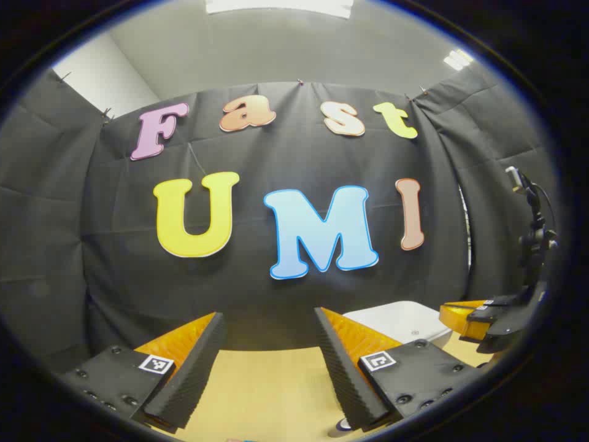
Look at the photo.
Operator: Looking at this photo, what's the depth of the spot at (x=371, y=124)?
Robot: 77.3 cm.
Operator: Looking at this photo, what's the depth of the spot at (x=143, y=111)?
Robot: 63.0 cm.
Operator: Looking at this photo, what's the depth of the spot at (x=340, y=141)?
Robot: 73.6 cm.
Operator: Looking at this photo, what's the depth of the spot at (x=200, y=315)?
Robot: 58.3 cm.
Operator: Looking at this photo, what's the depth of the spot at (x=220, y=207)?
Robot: 63.4 cm.
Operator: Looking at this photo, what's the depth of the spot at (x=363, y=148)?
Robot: 75.2 cm.
